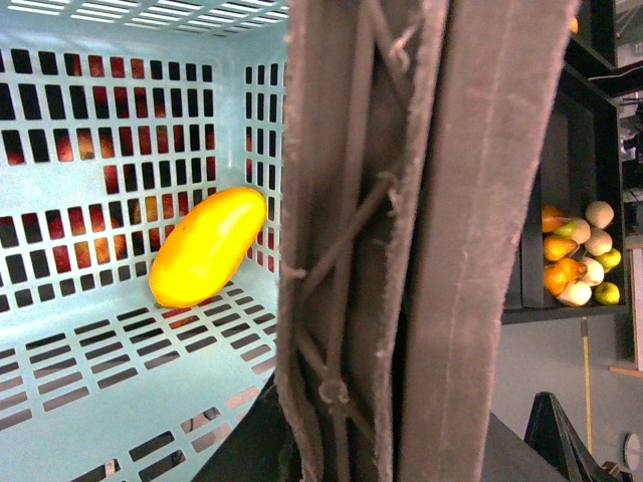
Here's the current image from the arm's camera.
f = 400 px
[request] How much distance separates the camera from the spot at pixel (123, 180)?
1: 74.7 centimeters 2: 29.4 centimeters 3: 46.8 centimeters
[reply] 2
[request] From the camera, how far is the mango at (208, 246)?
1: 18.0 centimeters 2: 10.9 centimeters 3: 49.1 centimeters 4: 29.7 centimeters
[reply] 4
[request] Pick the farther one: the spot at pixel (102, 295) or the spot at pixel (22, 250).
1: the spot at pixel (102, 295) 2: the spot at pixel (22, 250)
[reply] 1
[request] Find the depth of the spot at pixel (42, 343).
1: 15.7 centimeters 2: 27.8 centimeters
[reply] 2
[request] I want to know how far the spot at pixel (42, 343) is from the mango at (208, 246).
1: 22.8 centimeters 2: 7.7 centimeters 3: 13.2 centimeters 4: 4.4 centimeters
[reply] 3
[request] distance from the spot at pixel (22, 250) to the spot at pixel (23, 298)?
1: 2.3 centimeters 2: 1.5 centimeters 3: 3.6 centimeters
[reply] 3
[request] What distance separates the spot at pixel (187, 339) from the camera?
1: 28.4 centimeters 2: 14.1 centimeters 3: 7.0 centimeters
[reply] 1
